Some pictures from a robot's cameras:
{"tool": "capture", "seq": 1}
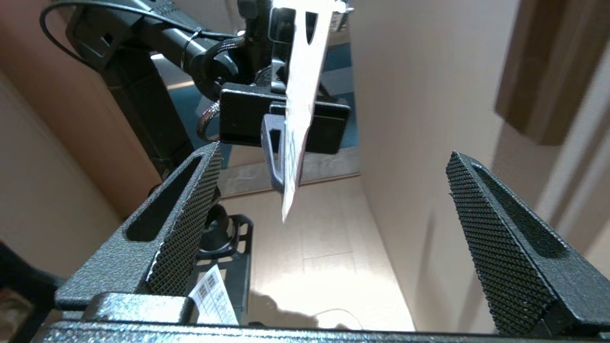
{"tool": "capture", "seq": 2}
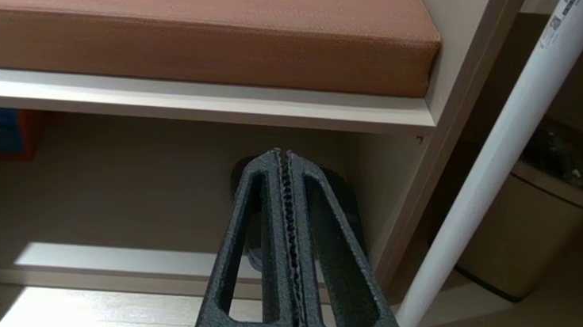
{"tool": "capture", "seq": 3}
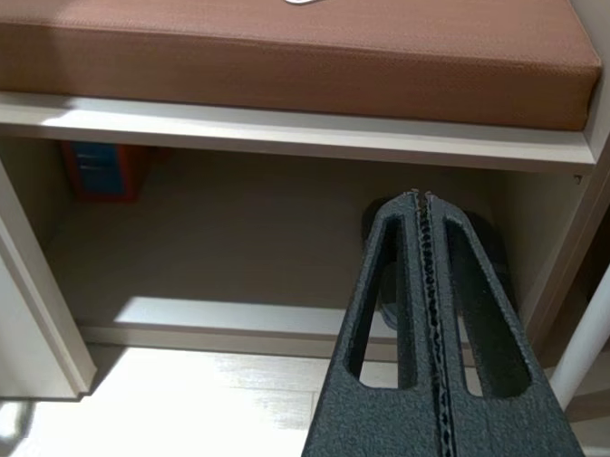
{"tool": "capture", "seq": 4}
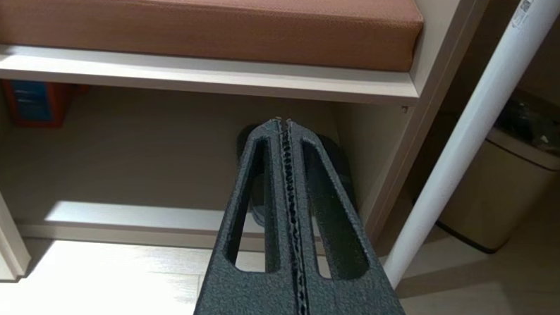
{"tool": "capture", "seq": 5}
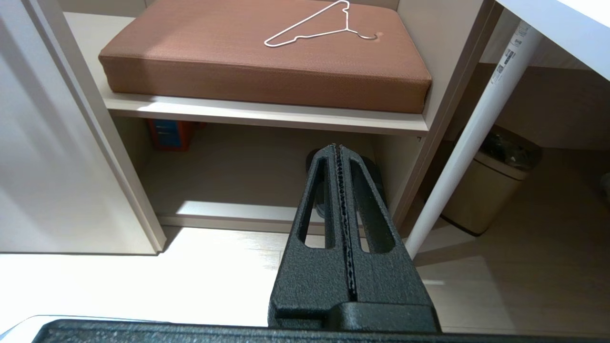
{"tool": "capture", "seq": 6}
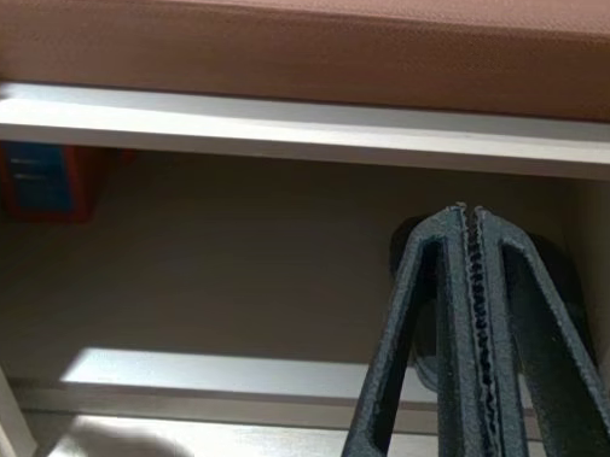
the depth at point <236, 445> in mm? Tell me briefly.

I'd estimate 930 millimetres.

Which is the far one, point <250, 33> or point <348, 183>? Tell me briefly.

My answer is point <348, 183>.

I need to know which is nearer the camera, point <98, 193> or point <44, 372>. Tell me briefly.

Point <44, 372> is nearer.

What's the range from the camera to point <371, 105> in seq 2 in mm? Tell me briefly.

That's 695 millimetres.

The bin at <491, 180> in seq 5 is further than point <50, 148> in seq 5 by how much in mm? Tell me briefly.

Around 244 millimetres, I think.

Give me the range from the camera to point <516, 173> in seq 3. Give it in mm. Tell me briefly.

Somewhere near 928 millimetres.

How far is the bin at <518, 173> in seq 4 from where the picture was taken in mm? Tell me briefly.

Somewhere near 874 millimetres.

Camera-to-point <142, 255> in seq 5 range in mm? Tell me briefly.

Depth: 866 millimetres.

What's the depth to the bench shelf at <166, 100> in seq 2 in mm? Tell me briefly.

Roughly 644 millimetres.

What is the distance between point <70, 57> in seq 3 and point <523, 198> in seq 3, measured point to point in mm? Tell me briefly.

Straight line: 642 millimetres.

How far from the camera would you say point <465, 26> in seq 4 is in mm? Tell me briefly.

It's about 590 millimetres away.

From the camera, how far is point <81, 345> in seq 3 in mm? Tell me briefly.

That's 869 millimetres.

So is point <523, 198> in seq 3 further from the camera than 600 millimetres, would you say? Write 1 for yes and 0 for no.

1

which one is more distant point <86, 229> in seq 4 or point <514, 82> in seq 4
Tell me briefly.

My answer is point <86, 229> in seq 4.

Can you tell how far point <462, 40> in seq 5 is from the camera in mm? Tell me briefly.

521 millimetres, roughly.

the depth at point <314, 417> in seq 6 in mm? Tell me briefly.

Maybe 931 millimetres.

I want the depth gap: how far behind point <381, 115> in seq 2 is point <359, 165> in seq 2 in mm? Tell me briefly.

Roughly 326 millimetres farther from the camera.

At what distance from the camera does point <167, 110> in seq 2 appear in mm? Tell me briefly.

Approximately 639 millimetres.

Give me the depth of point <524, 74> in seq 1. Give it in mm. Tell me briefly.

Looks like 260 millimetres.

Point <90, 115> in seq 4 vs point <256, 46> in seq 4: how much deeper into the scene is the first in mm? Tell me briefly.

409 millimetres farther.

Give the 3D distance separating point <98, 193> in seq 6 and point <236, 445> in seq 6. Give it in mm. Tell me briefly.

Looks like 437 millimetres.

